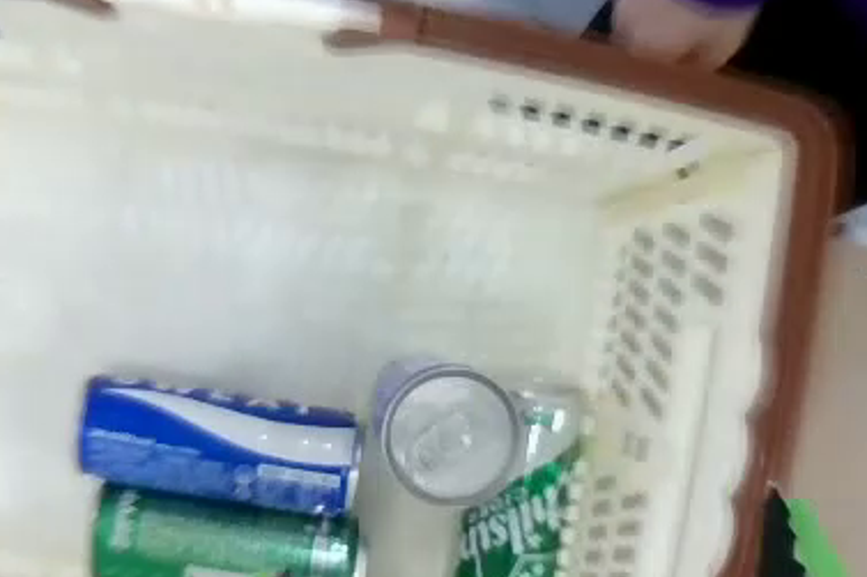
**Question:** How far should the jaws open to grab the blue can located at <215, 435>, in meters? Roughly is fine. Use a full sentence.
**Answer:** The span of the blue can located at <215, 435> from edge to edge is 0.05 m.

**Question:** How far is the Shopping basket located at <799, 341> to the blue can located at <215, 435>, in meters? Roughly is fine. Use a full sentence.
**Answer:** The distance from the Shopping basket located at <799, 341> to the blue can located at <215, 435> is 0.25 m.

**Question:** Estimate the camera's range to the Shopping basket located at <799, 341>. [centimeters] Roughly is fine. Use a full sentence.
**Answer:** The camera sees the Shopping basket located at <799, 341> at a depth of 24 cm.

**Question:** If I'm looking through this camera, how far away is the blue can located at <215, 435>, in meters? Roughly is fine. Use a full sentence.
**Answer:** The estimated depth of the blue can located at <215, 435> from the camera is 0.36 m.

